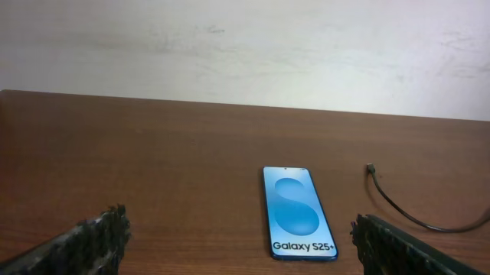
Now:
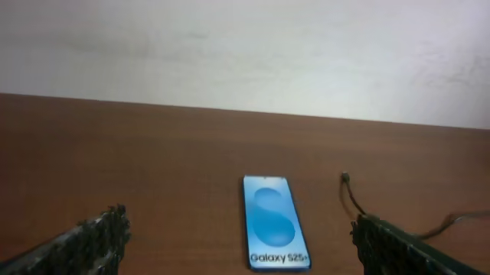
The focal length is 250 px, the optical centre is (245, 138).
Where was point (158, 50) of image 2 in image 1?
[177, 47]
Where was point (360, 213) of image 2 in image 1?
[388, 204]
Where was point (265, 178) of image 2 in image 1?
[285, 168]
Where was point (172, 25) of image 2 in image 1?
[190, 22]
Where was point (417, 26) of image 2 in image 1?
[442, 13]
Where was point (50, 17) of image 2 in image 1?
[75, 18]
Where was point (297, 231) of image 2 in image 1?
[321, 220]
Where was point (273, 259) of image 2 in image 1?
[297, 247]
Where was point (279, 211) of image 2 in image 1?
[302, 200]
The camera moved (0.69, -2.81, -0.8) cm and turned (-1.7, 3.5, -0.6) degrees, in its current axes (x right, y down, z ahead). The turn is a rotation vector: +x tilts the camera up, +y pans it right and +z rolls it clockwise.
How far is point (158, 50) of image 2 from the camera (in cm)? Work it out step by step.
Match in image 1: (177, 47)
Lens distortion: small
With the camera's turn undone = (177, 47) rotated by (1.7, -3.5, 0.6) degrees = (160, 36)
Parallax in y = 36 − 50 = -14 px
Pixels from centre = 36 − 138 = -102 px
Depth = (focal length × move down − pixels from centre × move ahead) ÷ parallax = (250 × (-2.81) − (-102) × (-0.8)) ÷ (-14) = (-702.5 − 81.6) ÷ (-14) = -784.1 ÷ (-14) = 56.0 cm
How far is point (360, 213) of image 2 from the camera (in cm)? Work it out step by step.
Match in image 1: (388, 204)
Lens distortion: small
With the camera's turn undone = (388, 204) rotated by (1.7, -3.5, 0.6) degrees = (367, 196)
Parallax in y = 196 − 213 = -17 px
Pixels from centre = 196 − 138 = 58 px
Depth = (focal length × move down − pixels from centre × move ahead) ÷ parallax = (250 × (-2.81) − 58 × (-0.8)) ÷ (-17) = (-702.5 − (-46.4)) ÷ (-17) = -656.1 ÷ (-17) = 38.6 cm
